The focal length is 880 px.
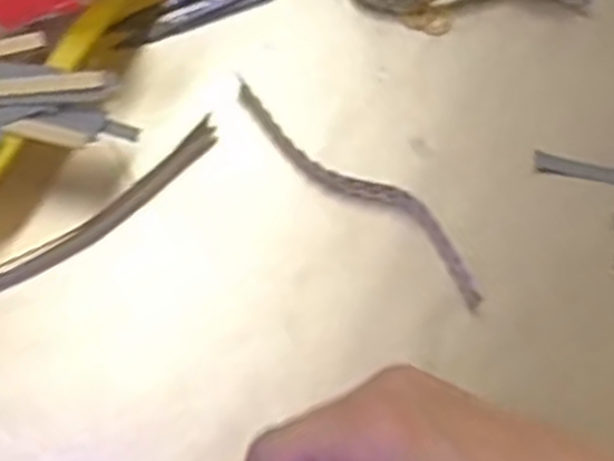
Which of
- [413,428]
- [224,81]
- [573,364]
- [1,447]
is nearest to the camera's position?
[413,428]

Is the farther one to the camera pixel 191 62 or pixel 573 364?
pixel 191 62

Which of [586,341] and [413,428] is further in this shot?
[586,341]

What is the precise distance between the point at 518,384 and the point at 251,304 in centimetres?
12.3

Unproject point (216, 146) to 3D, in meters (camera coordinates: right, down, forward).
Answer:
(-0.046, -0.043, 0.448)

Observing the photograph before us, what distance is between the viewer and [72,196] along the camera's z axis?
436 mm

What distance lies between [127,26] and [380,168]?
0.526 ft

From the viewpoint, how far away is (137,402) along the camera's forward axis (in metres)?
0.39

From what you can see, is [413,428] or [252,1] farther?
[252,1]

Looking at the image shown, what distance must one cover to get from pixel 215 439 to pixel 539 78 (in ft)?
0.82

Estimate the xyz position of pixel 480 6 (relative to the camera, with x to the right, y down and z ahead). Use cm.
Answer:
(9.6, -12.5, 49.6)

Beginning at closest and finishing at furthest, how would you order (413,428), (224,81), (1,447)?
1. (413,428)
2. (1,447)
3. (224,81)

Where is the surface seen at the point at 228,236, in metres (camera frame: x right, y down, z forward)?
(-0.038, 0.003, 0.428)

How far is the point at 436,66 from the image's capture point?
476 millimetres

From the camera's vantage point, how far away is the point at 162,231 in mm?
427

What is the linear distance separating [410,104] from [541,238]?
0.310 feet

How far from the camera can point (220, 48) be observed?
47.4cm

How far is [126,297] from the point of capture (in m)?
0.41

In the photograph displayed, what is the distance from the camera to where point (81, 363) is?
396 mm

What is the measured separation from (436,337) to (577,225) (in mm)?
91

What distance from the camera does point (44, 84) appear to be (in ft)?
1.31

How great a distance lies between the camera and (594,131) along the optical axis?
1.523 ft

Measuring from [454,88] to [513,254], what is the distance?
95 mm
